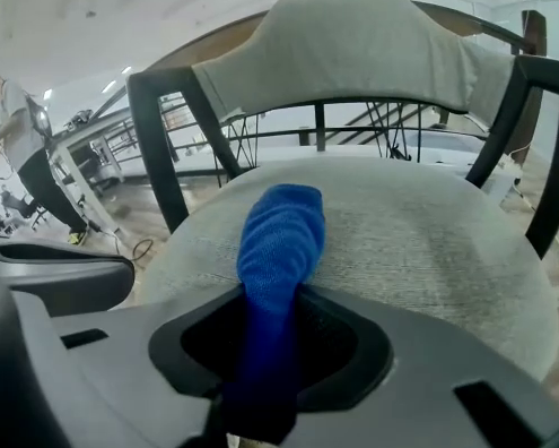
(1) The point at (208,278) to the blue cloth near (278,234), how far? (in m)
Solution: 0.073
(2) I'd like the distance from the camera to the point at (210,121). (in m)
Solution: 0.237
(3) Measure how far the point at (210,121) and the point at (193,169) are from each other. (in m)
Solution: 1.284
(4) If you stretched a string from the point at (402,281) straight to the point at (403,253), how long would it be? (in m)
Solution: 0.026
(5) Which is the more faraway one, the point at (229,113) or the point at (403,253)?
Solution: point at (229,113)
